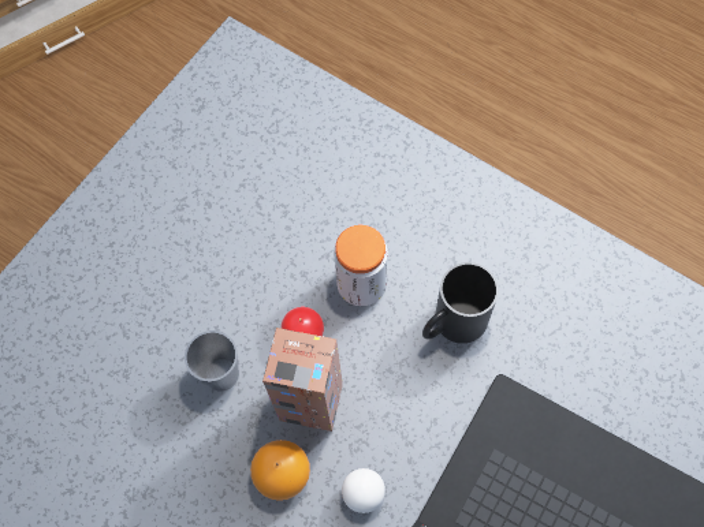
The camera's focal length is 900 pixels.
The scene depth at the jar at (x=361, y=265) is 118.5 cm.
Measured from the camera, the box at (x=304, y=378) is 105.5 cm away.
The image puts the cup at (x=213, y=359) at a depth of 127.3 cm.
In this image, the depth of the laptop at (x=562, y=515) is roughly 117.2 cm.
The Euclidean distance from the box at (x=304, y=378) to the cup at (x=213, y=359) measures 25.8 cm.
The distance of the jar at (x=361, y=265) from the laptop at (x=562, y=515) is about 42.1 cm.
The range from the camera to the spot at pixel (x=193, y=372) is 119.4 cm.
